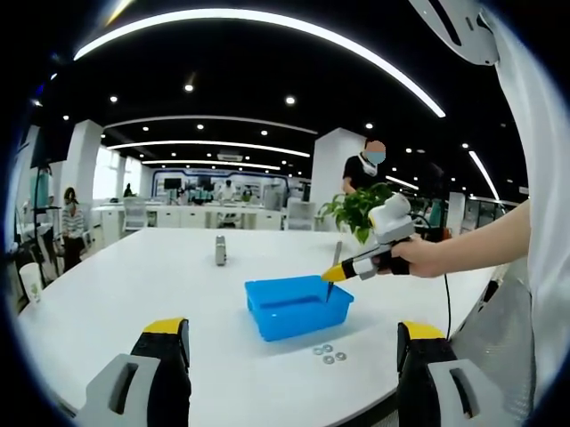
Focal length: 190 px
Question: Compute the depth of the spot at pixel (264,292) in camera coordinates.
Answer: 34.6 cm

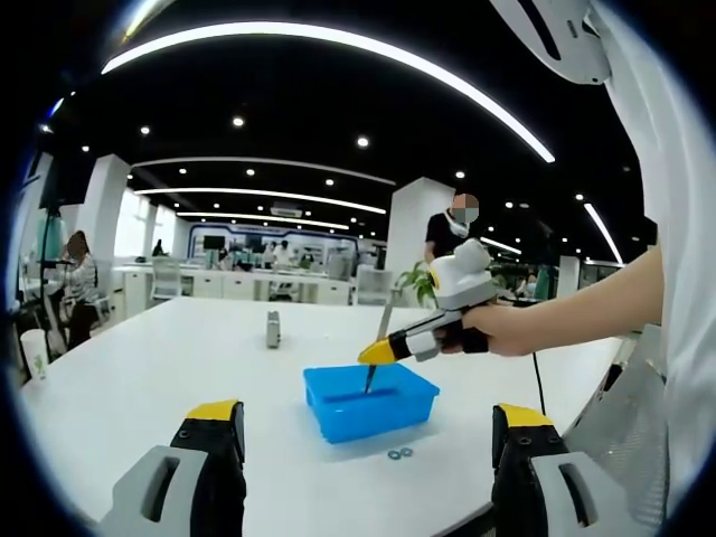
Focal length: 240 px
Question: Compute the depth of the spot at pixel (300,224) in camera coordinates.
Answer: 510.9 cm

